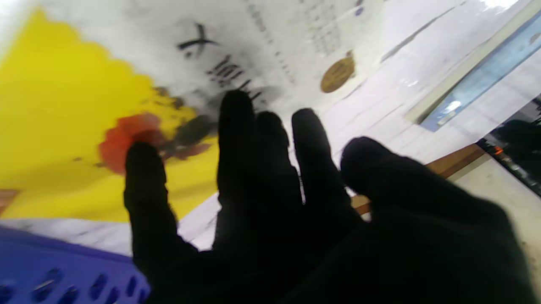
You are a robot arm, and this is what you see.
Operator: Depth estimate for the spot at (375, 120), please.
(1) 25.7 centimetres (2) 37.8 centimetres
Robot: 1
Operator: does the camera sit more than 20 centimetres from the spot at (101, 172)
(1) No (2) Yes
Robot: 1
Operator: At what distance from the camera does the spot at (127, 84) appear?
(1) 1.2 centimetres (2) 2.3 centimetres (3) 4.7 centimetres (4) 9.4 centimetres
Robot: 4
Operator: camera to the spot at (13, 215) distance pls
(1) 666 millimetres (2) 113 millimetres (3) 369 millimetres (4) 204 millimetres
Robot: 2
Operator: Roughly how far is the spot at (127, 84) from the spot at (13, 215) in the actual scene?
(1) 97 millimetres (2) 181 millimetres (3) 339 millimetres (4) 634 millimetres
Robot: 1
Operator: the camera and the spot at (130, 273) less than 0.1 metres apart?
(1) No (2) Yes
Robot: 1
